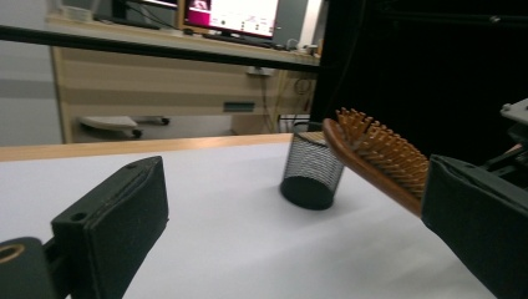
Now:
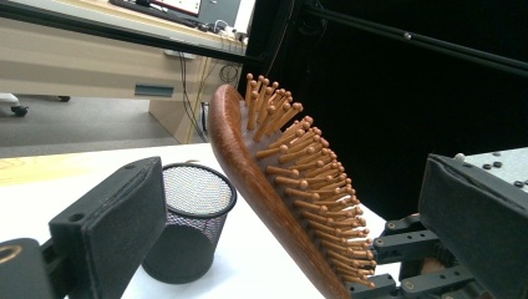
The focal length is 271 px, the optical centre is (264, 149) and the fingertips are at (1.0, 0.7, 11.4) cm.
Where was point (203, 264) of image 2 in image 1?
[328, 201]
